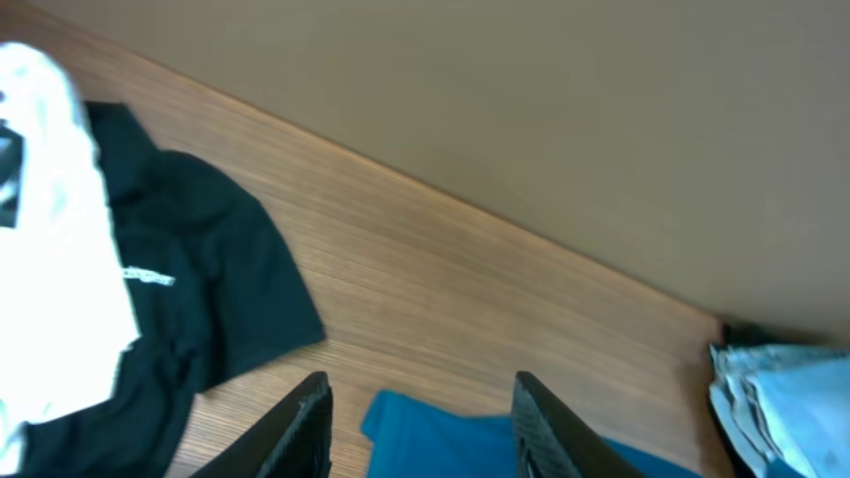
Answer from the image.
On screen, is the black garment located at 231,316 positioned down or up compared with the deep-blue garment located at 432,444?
up
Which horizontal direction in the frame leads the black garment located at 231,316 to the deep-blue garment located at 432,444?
right
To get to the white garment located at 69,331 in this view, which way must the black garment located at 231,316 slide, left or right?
left
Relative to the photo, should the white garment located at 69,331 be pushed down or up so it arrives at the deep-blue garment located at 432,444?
down
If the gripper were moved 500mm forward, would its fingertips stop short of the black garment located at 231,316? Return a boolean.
false
